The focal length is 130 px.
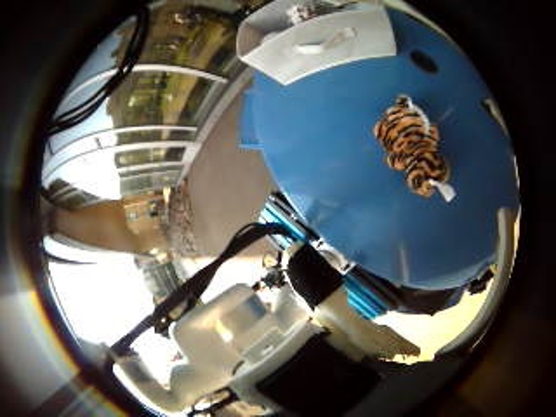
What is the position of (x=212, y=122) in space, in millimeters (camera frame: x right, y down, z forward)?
(-1078, -1389, 1854)

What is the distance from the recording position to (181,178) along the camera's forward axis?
138.40 inches

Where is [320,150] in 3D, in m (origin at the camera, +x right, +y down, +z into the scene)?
(0.104, -0.131, 0.294)

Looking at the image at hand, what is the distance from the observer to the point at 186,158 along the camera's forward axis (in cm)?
265.8

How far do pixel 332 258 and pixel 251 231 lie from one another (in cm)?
25.3

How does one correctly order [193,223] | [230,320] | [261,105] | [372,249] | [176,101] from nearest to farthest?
[230,320]
[372,249]
[261,105]
[176,101]
[193,223]

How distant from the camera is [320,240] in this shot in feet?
1.252

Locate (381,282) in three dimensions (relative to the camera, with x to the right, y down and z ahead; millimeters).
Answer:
(300, 223, 281)

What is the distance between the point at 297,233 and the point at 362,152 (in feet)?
1.025

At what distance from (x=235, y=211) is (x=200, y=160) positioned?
162.7cm

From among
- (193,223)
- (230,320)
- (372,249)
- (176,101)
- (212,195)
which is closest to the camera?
(230,320)

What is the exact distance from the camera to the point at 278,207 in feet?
1.555

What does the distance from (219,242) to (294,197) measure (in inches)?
105.60

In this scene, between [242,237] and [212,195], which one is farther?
[212,195]

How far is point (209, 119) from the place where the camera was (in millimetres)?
1745

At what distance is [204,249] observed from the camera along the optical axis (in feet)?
11.417

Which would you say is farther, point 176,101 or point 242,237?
point 176,101

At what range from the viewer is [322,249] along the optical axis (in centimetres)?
38.5

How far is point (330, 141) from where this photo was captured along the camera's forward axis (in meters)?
0.273

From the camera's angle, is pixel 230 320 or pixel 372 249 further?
pixel 372 249

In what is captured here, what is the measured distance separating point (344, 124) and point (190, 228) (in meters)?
5.033

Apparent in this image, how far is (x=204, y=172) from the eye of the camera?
99.47 inches

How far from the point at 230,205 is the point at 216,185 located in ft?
1.799
